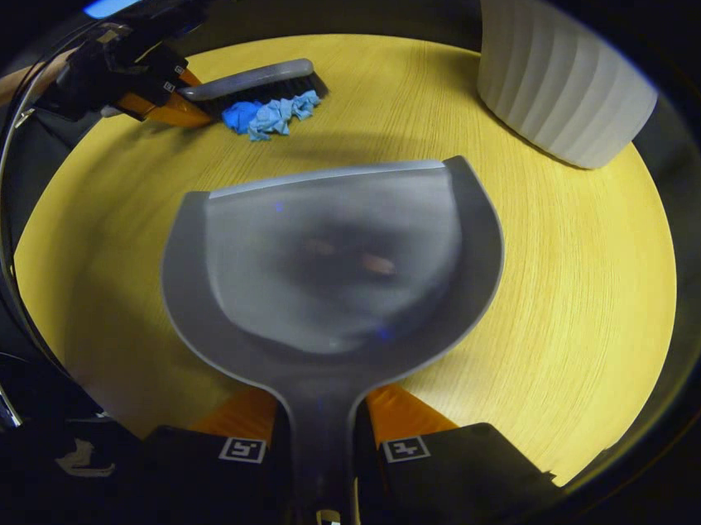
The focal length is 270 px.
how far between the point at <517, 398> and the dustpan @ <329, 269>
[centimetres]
16.9 centimeters.
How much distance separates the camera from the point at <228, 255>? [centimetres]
16.7 centimeters.
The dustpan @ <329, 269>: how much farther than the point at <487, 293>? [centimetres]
4.0 centimeters.
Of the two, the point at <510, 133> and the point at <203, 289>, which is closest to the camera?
The point at <203, 289>.
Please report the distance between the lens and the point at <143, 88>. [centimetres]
12.6 centimeters.
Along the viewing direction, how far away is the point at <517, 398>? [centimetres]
13.3 centimeters.
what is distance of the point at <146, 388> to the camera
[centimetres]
14.4 centimeters.
